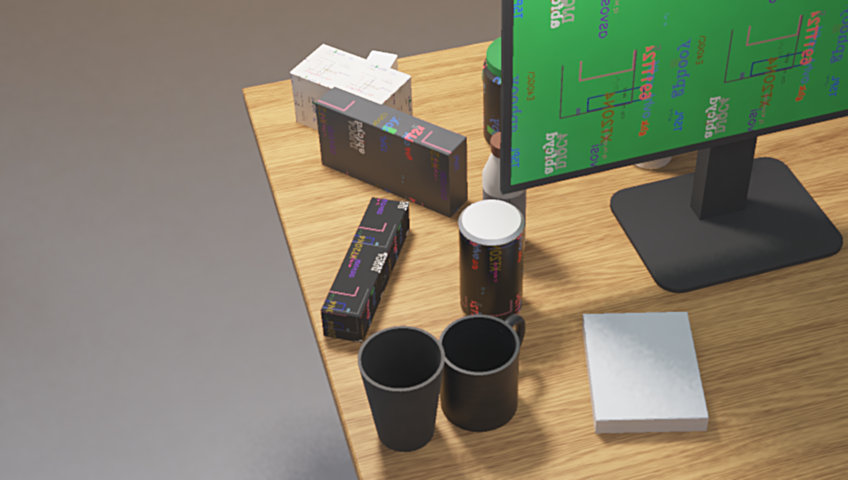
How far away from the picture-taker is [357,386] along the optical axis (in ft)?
4.368

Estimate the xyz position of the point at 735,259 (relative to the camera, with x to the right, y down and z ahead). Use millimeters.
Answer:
(335, 21, 1431)

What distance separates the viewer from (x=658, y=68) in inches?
51.08

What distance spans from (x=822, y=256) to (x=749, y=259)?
0.081 m

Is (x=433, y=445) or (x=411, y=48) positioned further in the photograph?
(x=411, y=48)

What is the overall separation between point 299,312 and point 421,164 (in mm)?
1103

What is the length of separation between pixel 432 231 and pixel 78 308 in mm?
1271

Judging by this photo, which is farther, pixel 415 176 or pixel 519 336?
pixel 415 176

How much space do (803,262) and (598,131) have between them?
0.948 ft

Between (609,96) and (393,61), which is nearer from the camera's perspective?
(609,96)

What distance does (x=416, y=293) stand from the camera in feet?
4.671

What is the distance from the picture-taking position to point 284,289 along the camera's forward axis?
8.468 ft

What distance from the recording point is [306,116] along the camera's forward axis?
1628 mm

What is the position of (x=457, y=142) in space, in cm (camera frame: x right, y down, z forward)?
(3.7, -10.7, 145.9)

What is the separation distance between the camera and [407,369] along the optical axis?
1276 millimetres

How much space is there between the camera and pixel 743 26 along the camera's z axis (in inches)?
50.94

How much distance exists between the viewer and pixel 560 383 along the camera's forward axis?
1326 mm
